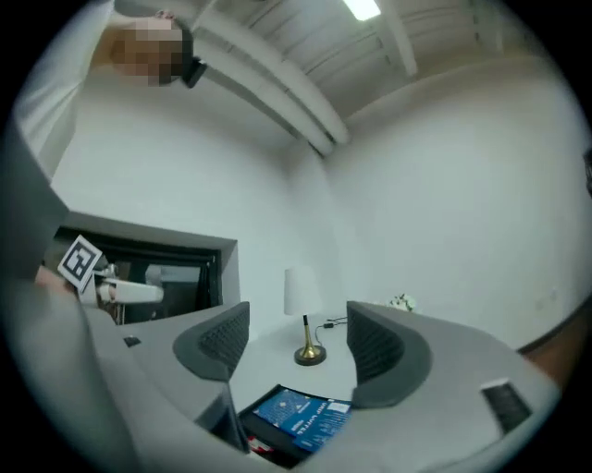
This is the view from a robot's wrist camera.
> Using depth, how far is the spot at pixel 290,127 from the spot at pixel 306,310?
My estimate is 173.8 centimeters.
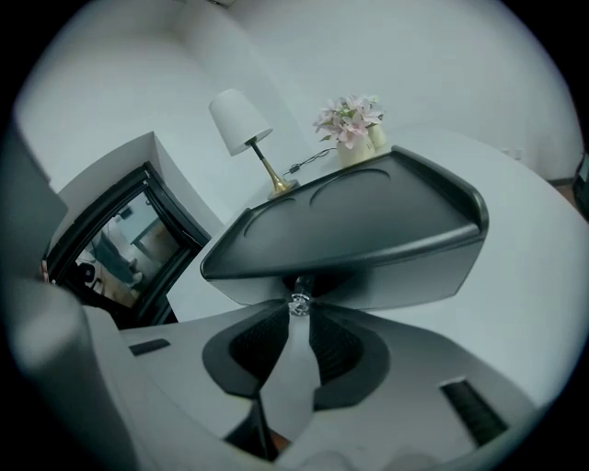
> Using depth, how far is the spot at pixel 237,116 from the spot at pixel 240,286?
My estimate is 40.9 centimeters.
